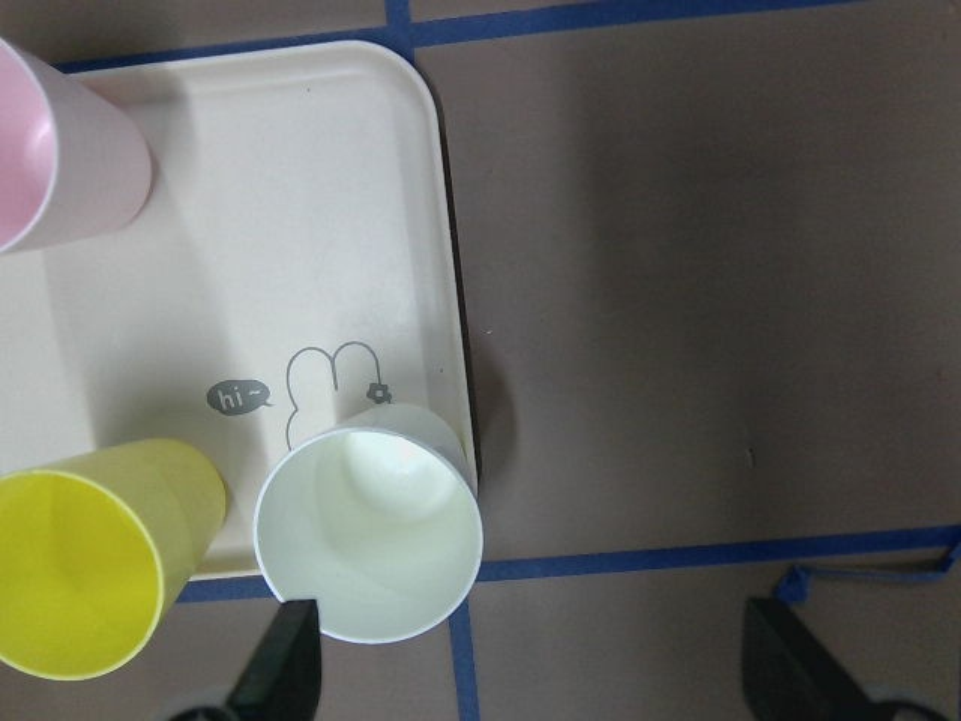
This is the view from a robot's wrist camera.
Q: How far are the fingers' ends from the cup at (108, 529)?
A: Distance from the fingertips to the cup at (108, 529): 21.2 cm.
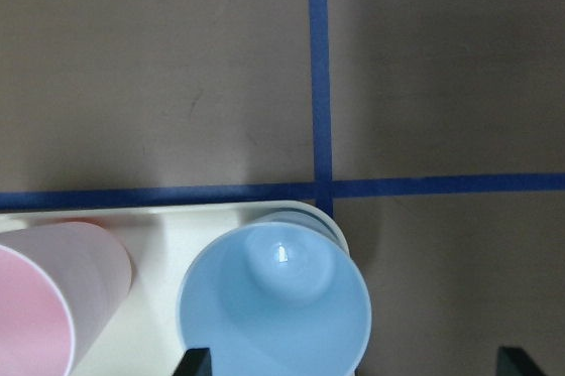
Q: How far are the fingers' ends from the cup at (63, 272)?
A: Distance from the fingertips to the cup at (63, 272): 12.6 cm.
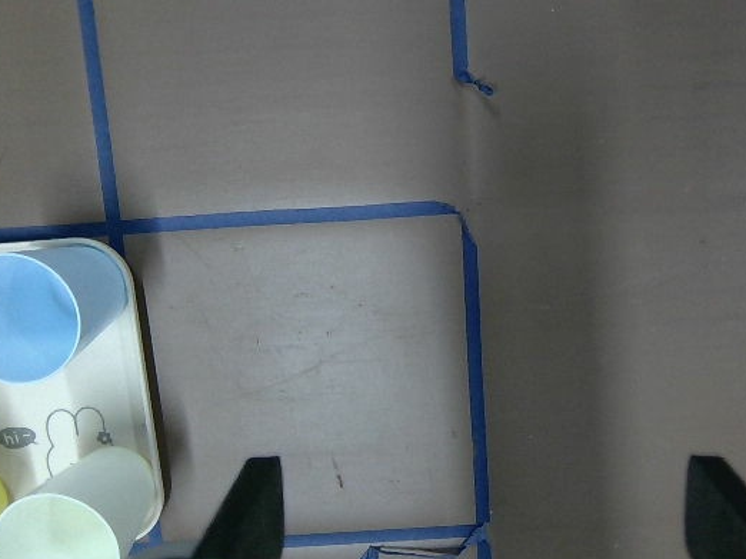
Q: How far are the fingers' ends from the cup at (46, 299)?
A: Distance from the fingertips to the cup at (46, 299): 39.9 cm.
